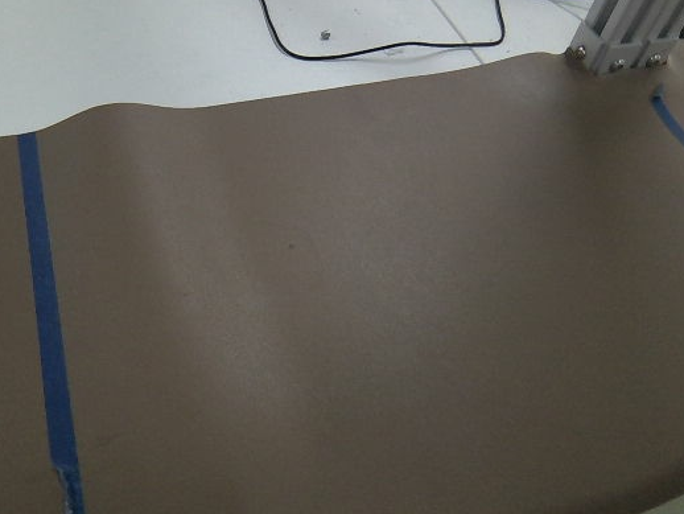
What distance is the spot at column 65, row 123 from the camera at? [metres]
about 0.348m
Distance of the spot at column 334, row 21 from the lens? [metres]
about 0.639m
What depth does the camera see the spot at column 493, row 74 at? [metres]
about 0.429m
